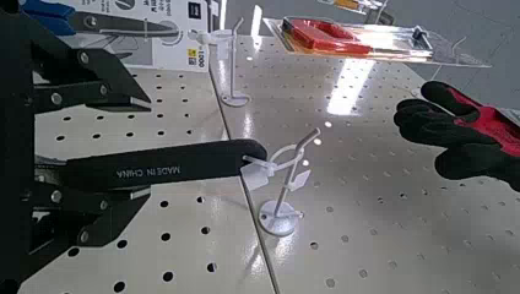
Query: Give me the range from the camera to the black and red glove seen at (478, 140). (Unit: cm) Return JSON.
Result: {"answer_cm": 16.5}
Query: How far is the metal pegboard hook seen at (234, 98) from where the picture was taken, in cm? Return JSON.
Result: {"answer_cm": 33.4}
